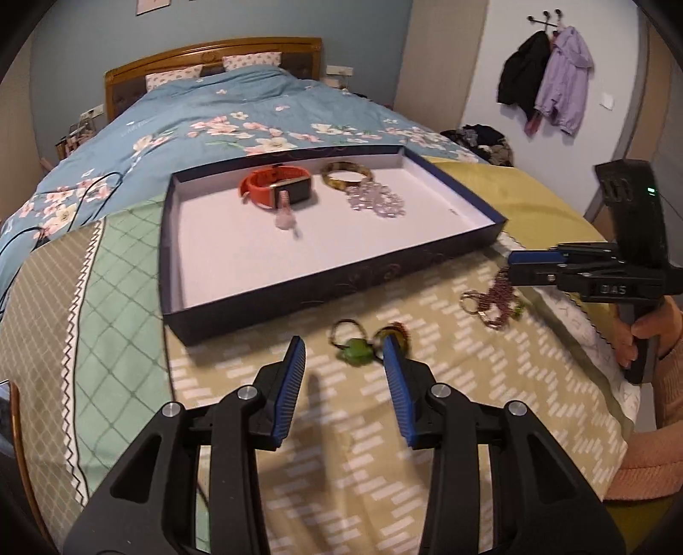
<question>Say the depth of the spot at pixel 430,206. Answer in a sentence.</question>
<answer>The spot at pixel 430,206 is at a depth of 27.9 centimeters.</answer>
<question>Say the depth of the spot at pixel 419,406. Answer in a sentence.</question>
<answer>The spot at pixel 419,406 is at a depth of 7.1 centimeters.</answer>
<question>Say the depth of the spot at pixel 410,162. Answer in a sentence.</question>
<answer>The spot at pixel 410,162 is at a depth of 33.0 centimeters.</answer>
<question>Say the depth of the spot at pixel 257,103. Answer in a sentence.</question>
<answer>The spot at pixel 257,103 is at a depth of 97.5 centimeters.</answer>
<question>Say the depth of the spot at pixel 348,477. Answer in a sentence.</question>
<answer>The spot at pixel 348,477 is at a depth of 9.8 centimeters.</answer>
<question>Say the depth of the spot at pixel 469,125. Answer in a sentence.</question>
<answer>The spot at pixel 469,125 is at a depth of 146.9 centimeters.</answer>
